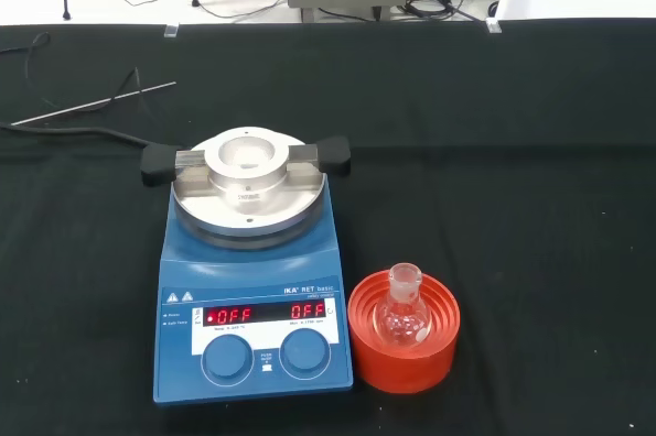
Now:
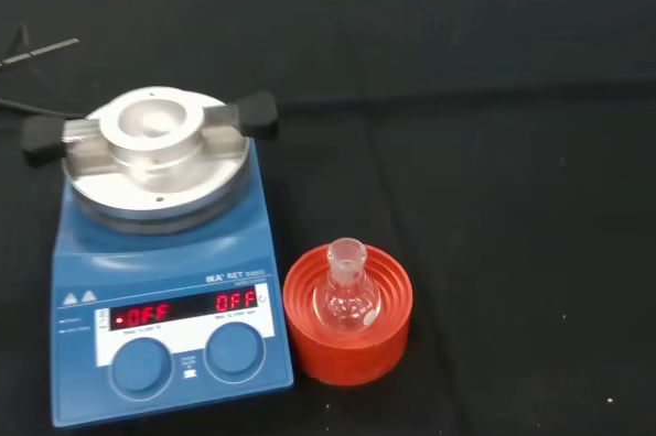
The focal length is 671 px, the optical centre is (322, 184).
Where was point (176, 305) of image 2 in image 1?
[258, 310]
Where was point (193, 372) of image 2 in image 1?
[269, 367]
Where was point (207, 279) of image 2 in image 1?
[285, 290]
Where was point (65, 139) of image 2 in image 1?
[176, 165]
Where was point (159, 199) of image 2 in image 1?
[248, 220]
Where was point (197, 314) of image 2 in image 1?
[275, 319]
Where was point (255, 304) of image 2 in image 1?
[323, 315]
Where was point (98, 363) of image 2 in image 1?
[192, 352]
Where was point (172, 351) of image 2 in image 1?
[253, 348]
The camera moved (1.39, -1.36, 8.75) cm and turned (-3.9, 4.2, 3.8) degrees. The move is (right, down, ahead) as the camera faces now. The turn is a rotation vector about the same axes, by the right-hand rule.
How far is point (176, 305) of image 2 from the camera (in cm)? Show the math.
In image 1: (258, 310)
Lens distortion: small
Without the rotation = (258, 310) rotated by (3.9, -4.2, -3.8) degrees = (216, 270)
Shift in x = 216 - 176 = 40 px
Pixels from centre = 216 - 322 = -106 px
Depth = (focal length * move right - pixels from centre * move ahead) / shift = (671 * 1.39 - (-106) * 8.75) / 40 = (932.69 - (-927.5)) / 40 = 1860.19 / 40 = 46.5 cm
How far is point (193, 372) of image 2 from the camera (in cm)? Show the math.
In image 1: (269, 367)
Lens distortion: small
Without the rotation = (269, 367) rotated by (3.9, -4.2, -3.8) degrees = (231, 325)
Shift in y = 325 - 372 = -47 px
Pixels from centre = 325 - 184 = 141 px
Depth = (focal length * move down - pixels from centre * move ahead) / shift = (671 * (-1.36) - 141 * 8.75) / (-47) = (-912.56 - 1233.75) / (-47) = -2146.31 / (-47) = 45.7 cm
